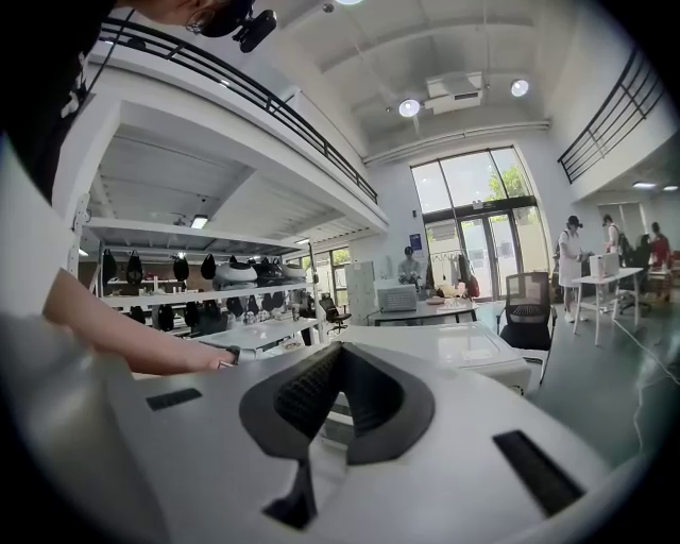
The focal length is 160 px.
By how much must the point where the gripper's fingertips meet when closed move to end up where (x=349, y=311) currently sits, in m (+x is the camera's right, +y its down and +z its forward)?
(0.209, 1.408, 5.009)

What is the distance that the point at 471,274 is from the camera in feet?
11.463

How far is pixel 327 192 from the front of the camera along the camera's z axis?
225.6 cm

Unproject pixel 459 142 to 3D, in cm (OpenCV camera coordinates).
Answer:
(355.7, -378.6, 351.8)

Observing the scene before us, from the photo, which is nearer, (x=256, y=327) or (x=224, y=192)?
(x=256, y=327)

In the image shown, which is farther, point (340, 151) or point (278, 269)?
point (340, 151)

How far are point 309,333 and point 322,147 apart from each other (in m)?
3.507

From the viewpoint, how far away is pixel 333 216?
11.842 ft

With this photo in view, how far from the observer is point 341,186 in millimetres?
2610

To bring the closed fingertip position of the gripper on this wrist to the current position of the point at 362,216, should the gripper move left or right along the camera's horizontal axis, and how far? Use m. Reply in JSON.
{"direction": "right", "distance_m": 0.438}

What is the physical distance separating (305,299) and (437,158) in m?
5.692

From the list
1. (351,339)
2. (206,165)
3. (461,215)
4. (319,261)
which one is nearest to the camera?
(351,339)

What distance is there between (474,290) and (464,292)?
256 mm

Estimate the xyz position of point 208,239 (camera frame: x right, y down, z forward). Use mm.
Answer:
(-1075, -220, 1064)

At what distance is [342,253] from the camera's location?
240.31 inches

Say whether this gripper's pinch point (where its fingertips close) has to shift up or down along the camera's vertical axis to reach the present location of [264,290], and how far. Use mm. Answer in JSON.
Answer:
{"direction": "down", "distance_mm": 153}

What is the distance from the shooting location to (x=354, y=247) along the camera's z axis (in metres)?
5.490

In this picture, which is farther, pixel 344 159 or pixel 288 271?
pixel 344 159

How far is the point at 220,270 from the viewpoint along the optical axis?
121.9 centimetres

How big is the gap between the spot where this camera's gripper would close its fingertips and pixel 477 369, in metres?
0.250

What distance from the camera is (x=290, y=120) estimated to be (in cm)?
190.2

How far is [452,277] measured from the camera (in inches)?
149.98

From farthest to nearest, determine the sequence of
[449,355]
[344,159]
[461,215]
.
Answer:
[461,215] > [344,159] > [449,355]

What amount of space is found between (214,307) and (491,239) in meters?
5.963

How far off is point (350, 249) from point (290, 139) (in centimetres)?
425.2

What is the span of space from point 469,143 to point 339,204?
4.709m

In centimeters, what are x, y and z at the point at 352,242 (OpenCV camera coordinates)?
(32.7, -84.1, 553.2)
